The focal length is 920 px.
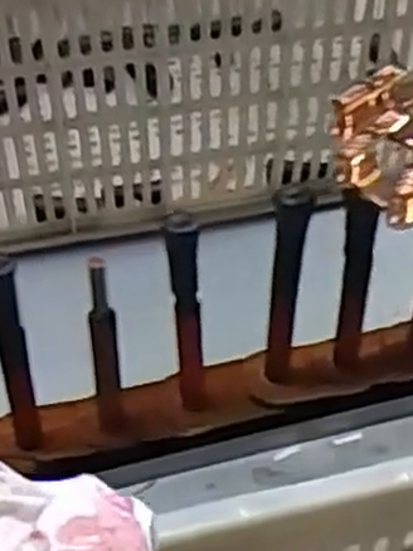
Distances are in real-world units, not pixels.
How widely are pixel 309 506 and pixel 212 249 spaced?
332 millimetres

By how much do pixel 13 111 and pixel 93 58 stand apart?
0.066m

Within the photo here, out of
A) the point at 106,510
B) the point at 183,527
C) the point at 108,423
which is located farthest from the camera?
the point at 108,423

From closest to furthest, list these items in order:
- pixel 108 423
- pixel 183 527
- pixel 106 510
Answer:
pixel 106 510
pixel 183 527
pixel 108 423

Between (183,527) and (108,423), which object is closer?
(183,527)

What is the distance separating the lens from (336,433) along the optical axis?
22.69 inches

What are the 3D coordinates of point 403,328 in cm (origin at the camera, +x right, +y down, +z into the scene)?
(12.9, 3.6, 60.5)

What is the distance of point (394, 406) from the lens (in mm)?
582

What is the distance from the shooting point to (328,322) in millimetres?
592

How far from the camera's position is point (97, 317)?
48.4 cm

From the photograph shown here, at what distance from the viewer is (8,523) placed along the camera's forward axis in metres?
0.322

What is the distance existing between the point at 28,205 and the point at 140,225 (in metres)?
0.085

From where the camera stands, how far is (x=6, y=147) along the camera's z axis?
0.628 m

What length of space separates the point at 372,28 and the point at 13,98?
25.0 centimetres

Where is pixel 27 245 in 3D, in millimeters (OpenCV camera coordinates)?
(-134, -21, 690)

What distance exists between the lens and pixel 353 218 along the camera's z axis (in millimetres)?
524

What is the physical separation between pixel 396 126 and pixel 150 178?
0.822 ft

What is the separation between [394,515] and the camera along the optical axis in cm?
43.2

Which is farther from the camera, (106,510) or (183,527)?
(183,527)

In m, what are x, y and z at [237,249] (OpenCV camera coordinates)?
(0.024, -0.019, 0.721)

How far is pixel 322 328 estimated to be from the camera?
593 mm

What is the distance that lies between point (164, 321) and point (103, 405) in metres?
0.333
